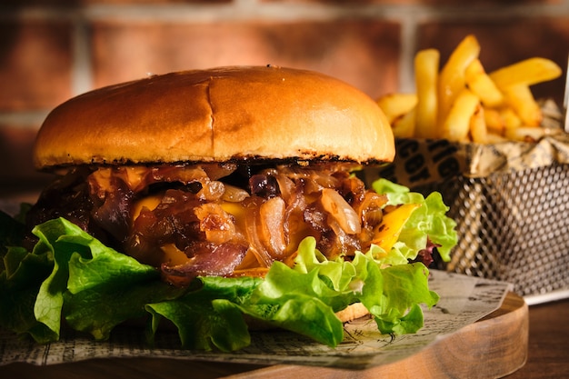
Query: What is the maximum extent of the toasted top bun at column 216, row 120?
Result: Somewhere around 10.6 centimeters.
Query: The length of the burger patty is what?
Result: Around 11.1 centimeters long.
Query: What is the depth value of the bottom bun at column 341, row 314?
Result: Its depth is about 34.7 centimeters.
Query: Camera distance of the toasted top bun at column 216, row 120?
Result: Maybe 33.4 centimeters.
Query: Find the distance between the caramelized onion at column 274, row 226 and the toasted top bun at column 216, row 120.
Result: Estimated: 3.8 centimeters.
